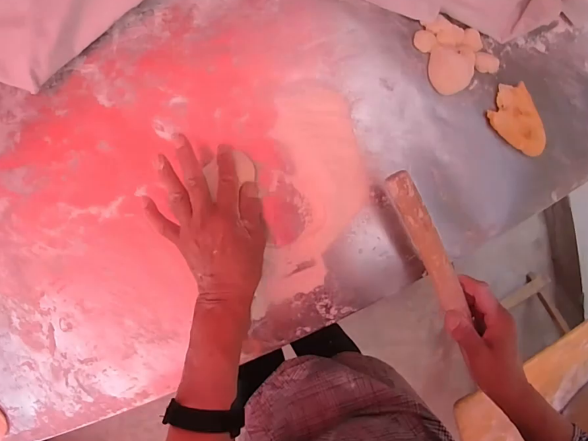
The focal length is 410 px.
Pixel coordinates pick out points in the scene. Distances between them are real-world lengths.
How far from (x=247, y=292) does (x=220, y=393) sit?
96mm

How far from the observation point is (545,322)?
47.41 inches

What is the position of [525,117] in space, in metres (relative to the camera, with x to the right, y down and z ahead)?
(0.270, -0.123, 0.404)

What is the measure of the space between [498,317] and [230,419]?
27.3 cm

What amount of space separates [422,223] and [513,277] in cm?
103.9

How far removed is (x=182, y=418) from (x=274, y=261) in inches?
7.54

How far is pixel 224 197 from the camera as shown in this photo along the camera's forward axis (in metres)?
0.38

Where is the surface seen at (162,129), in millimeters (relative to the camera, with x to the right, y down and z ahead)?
(-142, -102, 420)

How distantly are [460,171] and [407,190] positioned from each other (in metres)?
0.12

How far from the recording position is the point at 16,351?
17.46 inches

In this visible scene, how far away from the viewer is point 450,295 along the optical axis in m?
0.38

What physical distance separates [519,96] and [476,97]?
5.6cm

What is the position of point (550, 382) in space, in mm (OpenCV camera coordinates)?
(616, 353, 752)

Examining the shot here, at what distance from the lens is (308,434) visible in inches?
22.78

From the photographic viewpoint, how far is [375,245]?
441mm

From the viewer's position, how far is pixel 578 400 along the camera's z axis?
757mm

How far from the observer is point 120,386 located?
17.76 inches

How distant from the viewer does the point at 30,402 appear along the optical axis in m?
0.46
